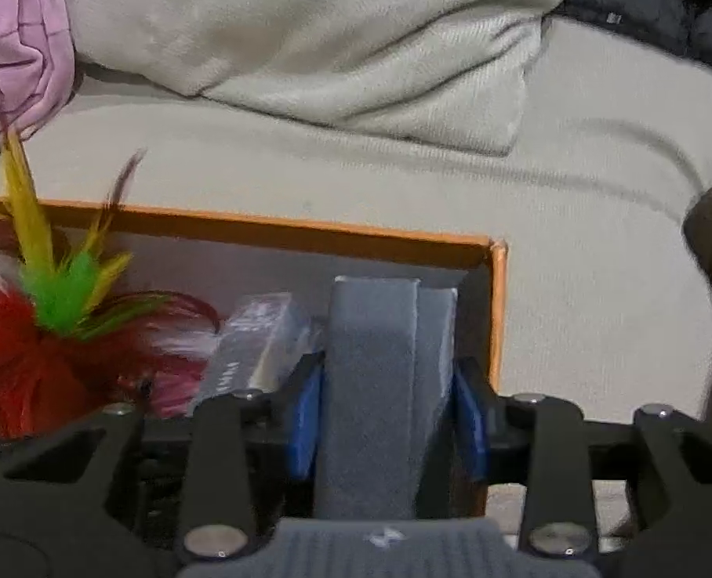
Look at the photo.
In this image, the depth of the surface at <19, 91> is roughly 36 cm.
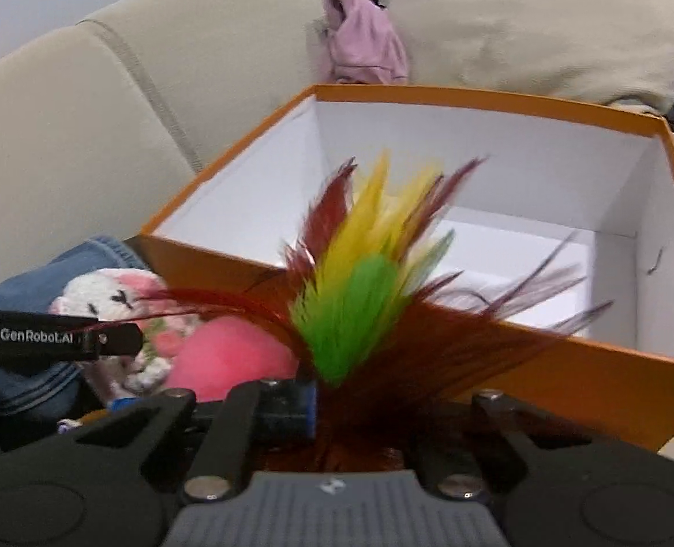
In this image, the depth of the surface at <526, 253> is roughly 35 cm.
